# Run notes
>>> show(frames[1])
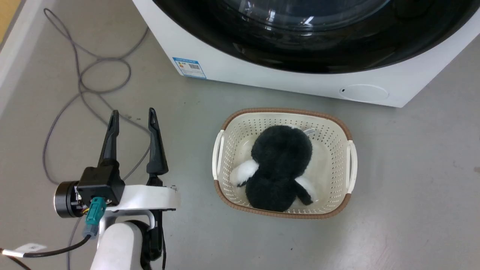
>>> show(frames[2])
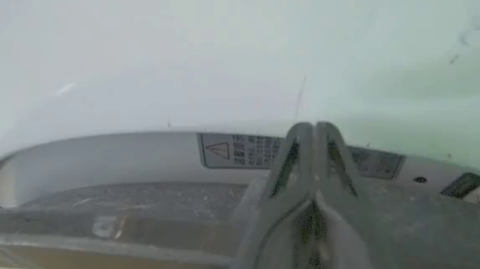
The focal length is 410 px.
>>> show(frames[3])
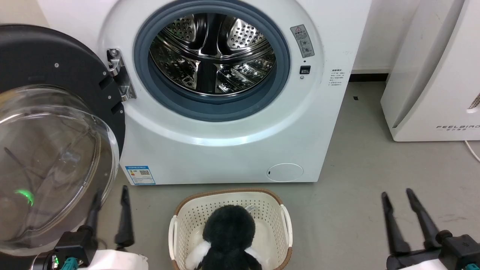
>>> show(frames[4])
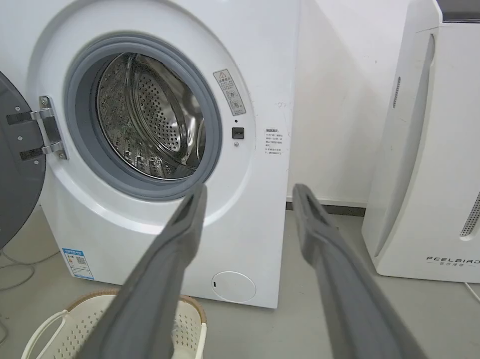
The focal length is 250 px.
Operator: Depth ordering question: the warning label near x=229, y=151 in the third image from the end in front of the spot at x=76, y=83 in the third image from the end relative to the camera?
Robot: nope
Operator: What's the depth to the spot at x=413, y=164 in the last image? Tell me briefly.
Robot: That's 23.0 in.
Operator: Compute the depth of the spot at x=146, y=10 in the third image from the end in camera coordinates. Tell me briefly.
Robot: 3.9 in from the camera.
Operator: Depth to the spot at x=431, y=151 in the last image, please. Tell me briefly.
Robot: The spot at x=431, y=151 in the last image sits about 20.7 in away.
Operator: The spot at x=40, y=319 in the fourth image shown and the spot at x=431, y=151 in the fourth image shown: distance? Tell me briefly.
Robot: The distance is about 41.0 in.
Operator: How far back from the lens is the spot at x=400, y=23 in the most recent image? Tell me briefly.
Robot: 28.2 in or so.
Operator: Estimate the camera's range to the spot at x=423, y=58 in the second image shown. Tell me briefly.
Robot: Approximately 3.5 in.
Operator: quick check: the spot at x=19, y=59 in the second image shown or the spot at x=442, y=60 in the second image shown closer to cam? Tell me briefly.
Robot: Pretty sure it's the spot at x=442, y=60 in the second image shown.
